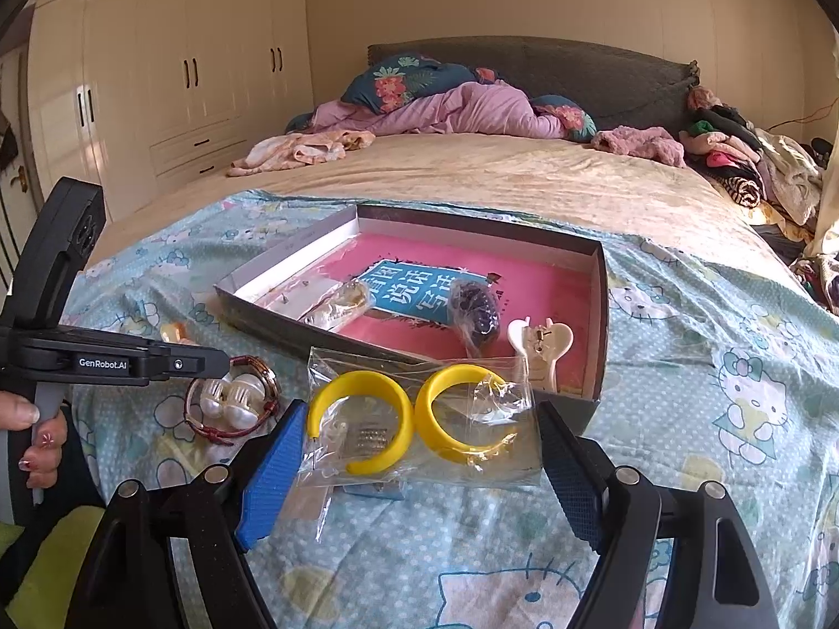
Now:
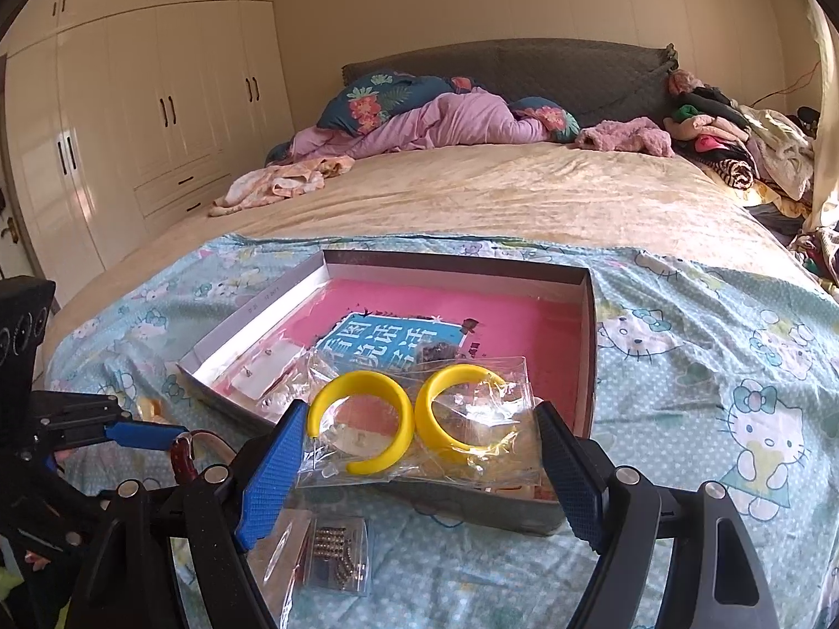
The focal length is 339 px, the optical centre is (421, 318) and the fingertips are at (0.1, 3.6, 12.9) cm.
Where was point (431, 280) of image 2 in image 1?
[457, 240]
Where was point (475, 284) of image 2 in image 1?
[498, 247]
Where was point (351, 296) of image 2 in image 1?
[381, 246]
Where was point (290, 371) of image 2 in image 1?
[329, 298]
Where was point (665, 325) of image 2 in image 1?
[664, 299]
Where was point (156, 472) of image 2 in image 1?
[181, 388]
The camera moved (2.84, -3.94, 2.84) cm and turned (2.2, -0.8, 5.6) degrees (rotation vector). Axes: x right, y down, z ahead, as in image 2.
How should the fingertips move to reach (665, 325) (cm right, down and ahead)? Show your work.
In image 1: (664, 299)
Lens distortion: too large to triangulate
Depth by eye ≈ 25.0 cm
Right of the camera ≈ 22.2 cm
Down from the camera ≈ 0.7 cm
Offset = (right, down, depth) - fingertips = (22.2, 0.7, 25.0) - (0.1, 3.6, 12.9) = (22.1, -2.9, 12.1) cm
Between the fingers? no
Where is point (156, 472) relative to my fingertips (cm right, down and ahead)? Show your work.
In image 1: (181, 388)
Lens distortion: too large to triangulate
Depth by eye ≈ 18.8 cm
Right of the camera ≈ -21.4 cm
Down from the camera ≈ 12.4 cm
Offset = (right, down, depth) - fingertips = (-21.4, 12.4, 18.8) - (0.1, 3.6, 12.9) = (-21.5, 8.8, 5.9) cm
Between the fingers? no
